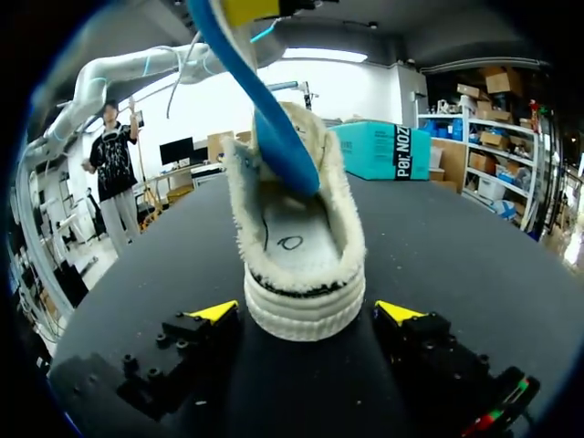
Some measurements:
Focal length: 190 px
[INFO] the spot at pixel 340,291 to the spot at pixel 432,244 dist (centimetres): 15.4
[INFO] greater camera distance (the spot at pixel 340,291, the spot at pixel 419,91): spot at pixel 419,91
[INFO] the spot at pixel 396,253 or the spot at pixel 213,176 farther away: spot at pixel 213,176
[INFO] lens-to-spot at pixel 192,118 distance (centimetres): 239.6
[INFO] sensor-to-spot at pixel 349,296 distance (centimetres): 8.7
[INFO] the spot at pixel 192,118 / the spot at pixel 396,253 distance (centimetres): 359.5
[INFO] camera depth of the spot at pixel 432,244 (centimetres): 17.5
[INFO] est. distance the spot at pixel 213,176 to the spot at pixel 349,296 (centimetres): 143.1
